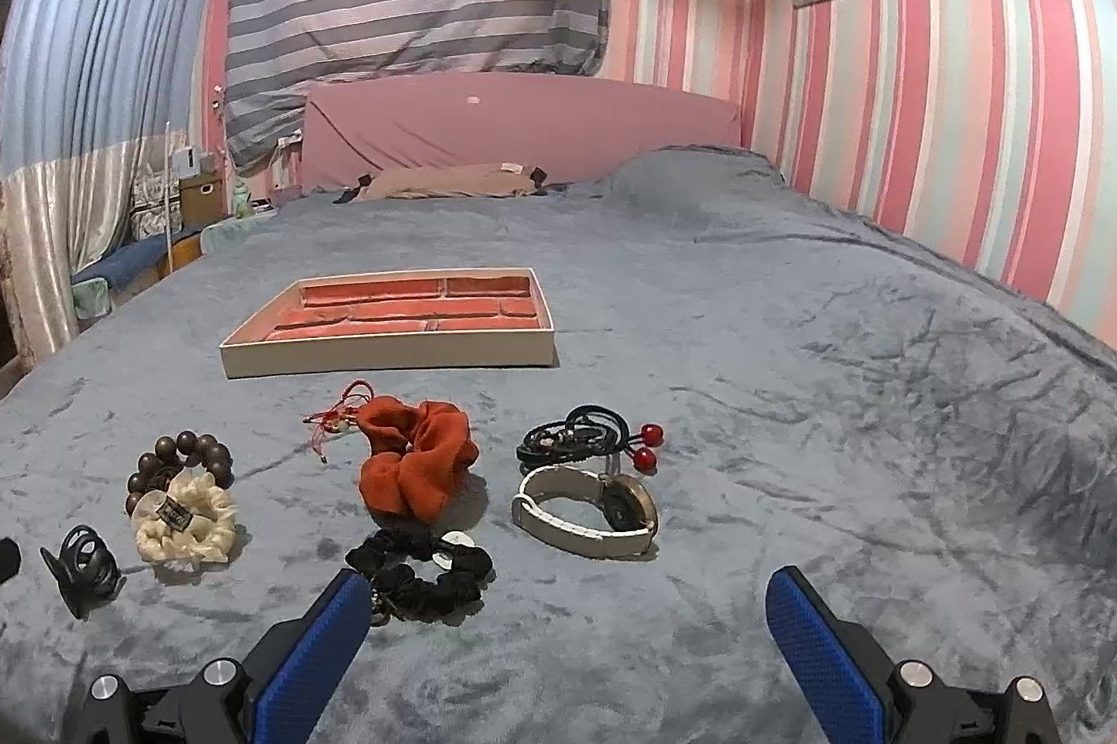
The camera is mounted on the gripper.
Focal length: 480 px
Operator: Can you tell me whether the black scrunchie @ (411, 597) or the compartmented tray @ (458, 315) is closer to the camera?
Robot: The black scrunchie.
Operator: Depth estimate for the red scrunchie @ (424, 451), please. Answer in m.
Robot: 0.250 metres.
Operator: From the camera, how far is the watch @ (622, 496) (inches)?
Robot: 10.7 inches.
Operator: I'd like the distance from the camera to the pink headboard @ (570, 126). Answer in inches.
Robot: 68.0 inches.
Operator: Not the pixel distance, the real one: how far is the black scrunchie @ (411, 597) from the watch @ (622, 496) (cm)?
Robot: 13.1 centimetres.
